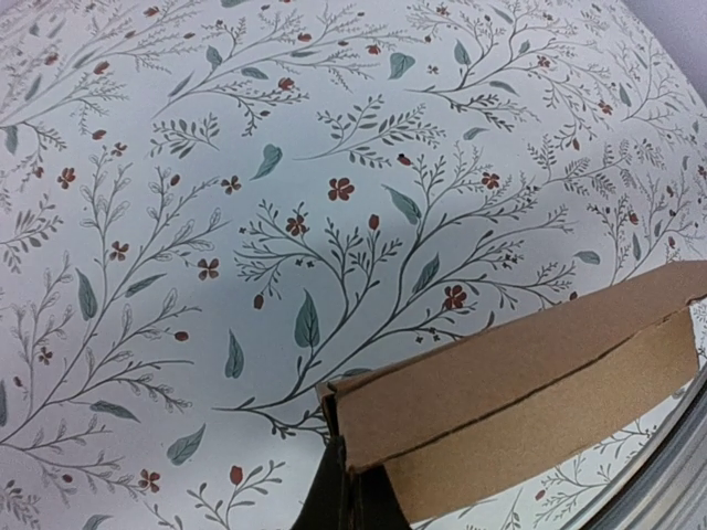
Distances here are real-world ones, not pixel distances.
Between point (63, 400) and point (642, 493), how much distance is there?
42.4 cm

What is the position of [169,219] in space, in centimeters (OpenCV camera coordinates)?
(-11.2, -2.5, 21.4)

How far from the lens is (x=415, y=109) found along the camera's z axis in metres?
0.254

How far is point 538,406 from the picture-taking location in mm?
110

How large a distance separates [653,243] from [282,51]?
0.346 m

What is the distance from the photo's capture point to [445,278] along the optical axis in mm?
223

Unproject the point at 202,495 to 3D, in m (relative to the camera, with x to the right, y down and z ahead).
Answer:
(-0.084, 0.134, 0.174)

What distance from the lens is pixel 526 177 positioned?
250 millimetres

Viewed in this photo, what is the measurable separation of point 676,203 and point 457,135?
245 millimetres

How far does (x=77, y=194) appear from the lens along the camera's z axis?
0.211m

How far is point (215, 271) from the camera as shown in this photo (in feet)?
0.686

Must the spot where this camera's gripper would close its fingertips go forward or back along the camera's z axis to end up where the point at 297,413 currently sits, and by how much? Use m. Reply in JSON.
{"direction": "forward", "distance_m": 0.101}

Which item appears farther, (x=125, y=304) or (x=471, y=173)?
(x=471, y=173)

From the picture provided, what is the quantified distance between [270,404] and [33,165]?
25.2 cm

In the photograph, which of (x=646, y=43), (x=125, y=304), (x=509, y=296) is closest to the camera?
(x=125, y=304)

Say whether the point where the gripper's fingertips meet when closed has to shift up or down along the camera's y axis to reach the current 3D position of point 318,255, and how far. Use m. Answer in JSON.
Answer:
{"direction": "up", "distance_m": 0.055}

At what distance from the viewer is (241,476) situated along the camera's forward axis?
18.0 cm

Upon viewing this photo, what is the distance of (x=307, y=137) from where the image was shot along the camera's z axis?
23.8 cm

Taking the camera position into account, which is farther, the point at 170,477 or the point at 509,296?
the point at 509,296

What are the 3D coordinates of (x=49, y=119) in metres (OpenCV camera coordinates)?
(-0.244, -0.113, 0.224)

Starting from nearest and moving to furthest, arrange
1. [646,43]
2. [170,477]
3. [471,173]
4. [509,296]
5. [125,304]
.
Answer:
[170,477] < [125,304] < [509,296] < [471,173] < [646,43]

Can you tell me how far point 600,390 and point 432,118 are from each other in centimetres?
20.7

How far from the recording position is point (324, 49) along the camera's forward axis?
0.857ft

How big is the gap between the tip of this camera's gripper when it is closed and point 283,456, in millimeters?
115

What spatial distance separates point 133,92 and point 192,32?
7.3 centimetres

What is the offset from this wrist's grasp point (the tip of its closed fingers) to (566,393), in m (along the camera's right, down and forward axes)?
(0.077, -0.005, 0.021)
